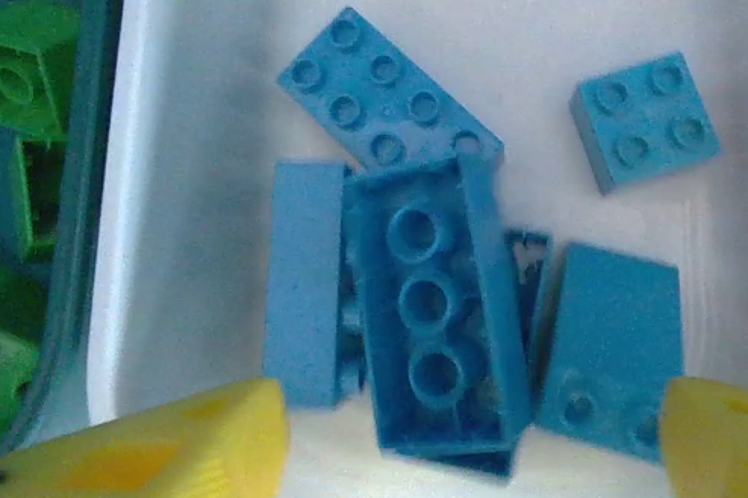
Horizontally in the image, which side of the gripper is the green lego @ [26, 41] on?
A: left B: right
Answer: A: left
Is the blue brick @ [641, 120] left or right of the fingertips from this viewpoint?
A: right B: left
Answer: A: right
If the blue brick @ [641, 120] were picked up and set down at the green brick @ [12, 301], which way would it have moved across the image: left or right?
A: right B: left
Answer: B: left
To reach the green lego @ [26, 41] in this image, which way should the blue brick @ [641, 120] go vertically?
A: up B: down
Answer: A: up
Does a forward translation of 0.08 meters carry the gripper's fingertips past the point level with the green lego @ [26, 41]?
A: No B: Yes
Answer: A: No
